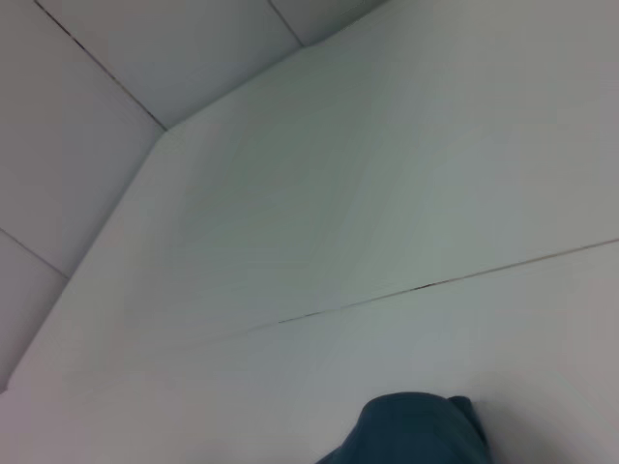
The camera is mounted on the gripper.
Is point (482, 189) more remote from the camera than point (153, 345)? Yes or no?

no

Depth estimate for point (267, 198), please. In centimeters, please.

70.7

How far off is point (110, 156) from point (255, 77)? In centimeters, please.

32.1

